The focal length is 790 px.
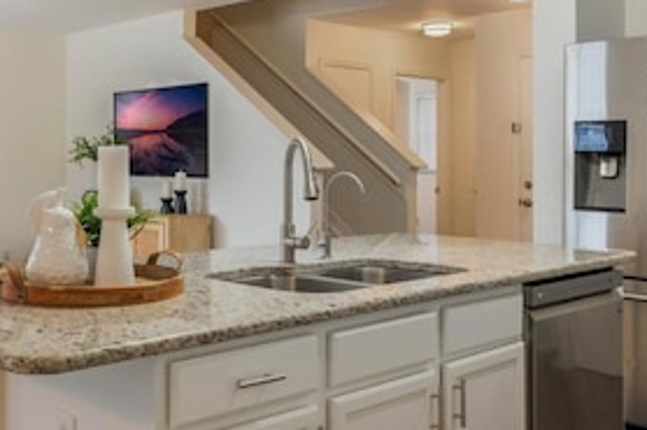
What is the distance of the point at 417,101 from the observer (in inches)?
358

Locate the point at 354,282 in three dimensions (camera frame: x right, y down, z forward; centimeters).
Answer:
(9, 22, 270)

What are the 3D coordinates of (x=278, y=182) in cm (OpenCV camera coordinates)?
(-35, -24, 587)

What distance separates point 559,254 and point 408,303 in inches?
45.9

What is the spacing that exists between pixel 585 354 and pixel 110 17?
4.78 m

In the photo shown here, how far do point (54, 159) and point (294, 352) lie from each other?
6017mm

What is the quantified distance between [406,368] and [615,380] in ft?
3.86

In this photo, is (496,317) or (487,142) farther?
(487,142)

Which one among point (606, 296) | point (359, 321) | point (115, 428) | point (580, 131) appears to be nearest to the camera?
point (115, 428)

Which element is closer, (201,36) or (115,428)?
(115,428)

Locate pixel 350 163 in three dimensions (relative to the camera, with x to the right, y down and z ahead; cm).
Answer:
(21, -45, 698)

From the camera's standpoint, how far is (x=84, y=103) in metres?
7.12

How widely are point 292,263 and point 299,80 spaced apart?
4.61m

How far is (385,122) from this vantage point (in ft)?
27.1

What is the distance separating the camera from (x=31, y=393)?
73.1 inches

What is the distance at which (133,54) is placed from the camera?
21.7 ft

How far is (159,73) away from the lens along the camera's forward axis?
642cm

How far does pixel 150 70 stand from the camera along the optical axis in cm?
650

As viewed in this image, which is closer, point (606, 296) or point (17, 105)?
point (606, 296)

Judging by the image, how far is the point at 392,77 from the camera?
818 cm

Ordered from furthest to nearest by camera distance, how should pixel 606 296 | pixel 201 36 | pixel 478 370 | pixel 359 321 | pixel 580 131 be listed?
pixel 201 36
pixel 580 131
pixel 606 296
pixel 478 370
pixel 359 321

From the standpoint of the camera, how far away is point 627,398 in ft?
13.6

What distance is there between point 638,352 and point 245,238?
2883 millimetres
